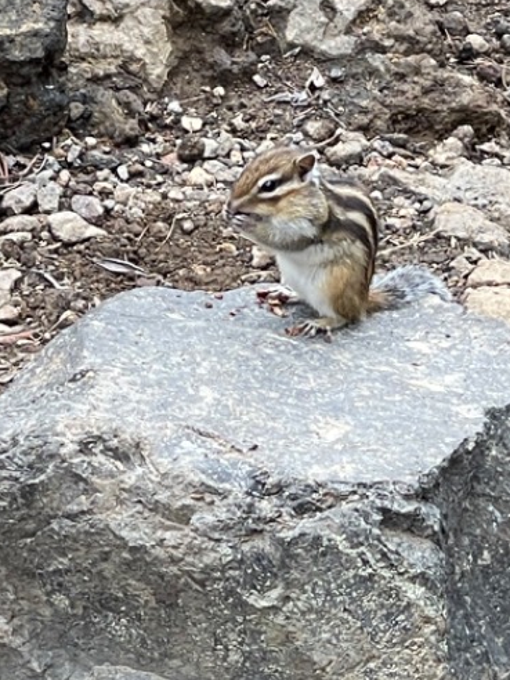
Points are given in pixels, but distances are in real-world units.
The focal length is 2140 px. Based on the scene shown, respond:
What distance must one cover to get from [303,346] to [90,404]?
640 millimetres

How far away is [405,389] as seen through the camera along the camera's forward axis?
14.3 feet

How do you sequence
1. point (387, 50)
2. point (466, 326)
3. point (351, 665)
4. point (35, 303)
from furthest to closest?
point (387, 50), point (35, 303), point (466, 326), point (351, 665)

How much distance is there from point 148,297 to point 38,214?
2246mm

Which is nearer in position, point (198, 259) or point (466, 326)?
point (466, 326)

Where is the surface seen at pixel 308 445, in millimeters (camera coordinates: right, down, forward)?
(103, 201, 4087)

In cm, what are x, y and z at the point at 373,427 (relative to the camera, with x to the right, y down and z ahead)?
(23, 17, 416)

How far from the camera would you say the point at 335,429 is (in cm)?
417

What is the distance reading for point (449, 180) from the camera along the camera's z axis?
701 centimetres

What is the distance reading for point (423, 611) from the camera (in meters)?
3.92

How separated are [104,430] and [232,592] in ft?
1.31

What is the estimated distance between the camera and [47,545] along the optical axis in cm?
407

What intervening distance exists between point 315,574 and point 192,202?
124 inches

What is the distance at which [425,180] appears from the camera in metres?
7.01

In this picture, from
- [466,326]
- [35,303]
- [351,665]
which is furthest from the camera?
[35,303]

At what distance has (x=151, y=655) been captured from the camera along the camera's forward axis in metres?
4.07

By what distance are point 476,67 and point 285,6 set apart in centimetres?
74

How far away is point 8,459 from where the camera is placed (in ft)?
13.3

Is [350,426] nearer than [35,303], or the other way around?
[350,426]

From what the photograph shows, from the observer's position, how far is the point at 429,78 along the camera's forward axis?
7520mm

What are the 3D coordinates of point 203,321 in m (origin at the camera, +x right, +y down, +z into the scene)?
(-0.11, -0.04, 4.63)

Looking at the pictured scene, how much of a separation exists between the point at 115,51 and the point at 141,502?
3653 millimetres

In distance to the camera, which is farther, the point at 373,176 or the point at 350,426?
the point at 373,176
